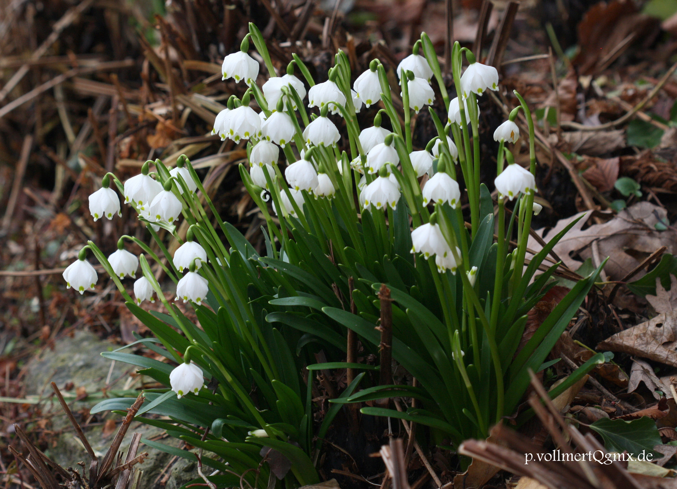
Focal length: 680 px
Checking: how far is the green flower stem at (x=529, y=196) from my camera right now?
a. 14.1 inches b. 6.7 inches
a
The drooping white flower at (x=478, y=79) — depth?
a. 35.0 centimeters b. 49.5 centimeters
a
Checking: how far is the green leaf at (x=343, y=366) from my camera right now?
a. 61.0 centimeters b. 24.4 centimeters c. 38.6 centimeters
c
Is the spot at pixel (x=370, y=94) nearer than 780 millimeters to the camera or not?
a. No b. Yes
b
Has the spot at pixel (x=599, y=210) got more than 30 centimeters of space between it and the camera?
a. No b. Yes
b
